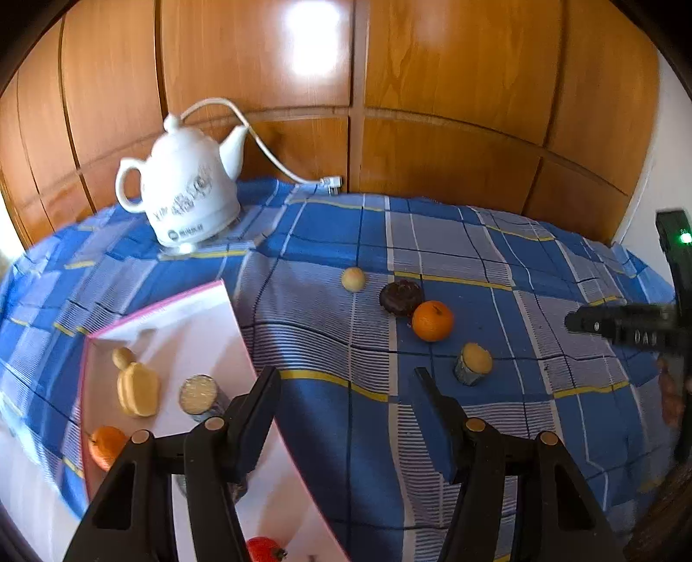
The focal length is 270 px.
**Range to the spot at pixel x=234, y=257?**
Close to 309 millimetres.

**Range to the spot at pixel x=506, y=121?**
Close to 332 millimetres.

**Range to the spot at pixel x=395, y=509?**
Close to 126 millimetres.

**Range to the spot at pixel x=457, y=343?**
Close to 246 millimetres.

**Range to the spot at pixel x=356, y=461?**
Close to 149 millimetres.

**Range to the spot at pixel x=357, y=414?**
Close to 177 millimetres.

